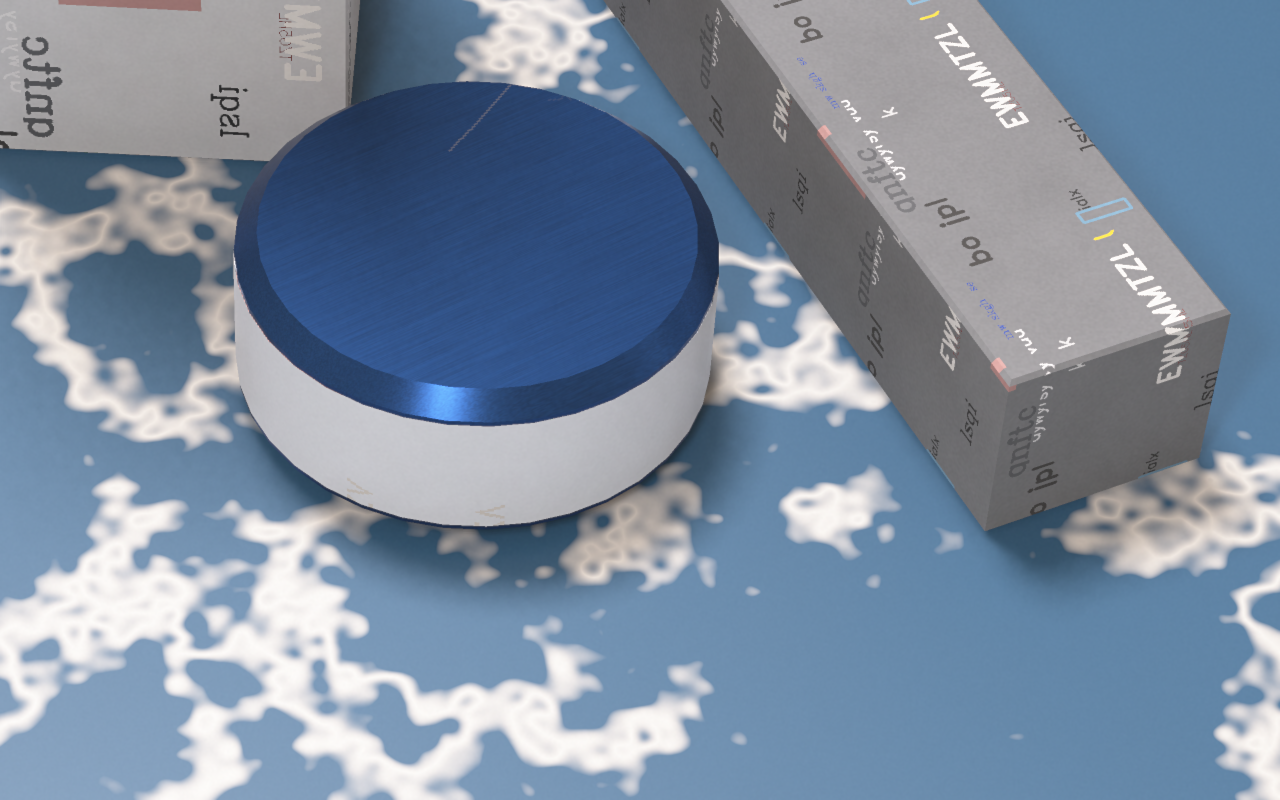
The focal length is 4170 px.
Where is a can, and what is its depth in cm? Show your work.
Position in the image: (474, 304)
Endpoints: (234, 305), (715, 305)
Apparent span = 715 − 234 = 481 px
Real span ≈ 8.3 cm
Distance = focal length × real span / apparent span = 4170 × 8.3 / 481 = 72.0 cm
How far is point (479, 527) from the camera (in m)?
0.720
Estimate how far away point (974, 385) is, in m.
0.717
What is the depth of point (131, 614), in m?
0.708
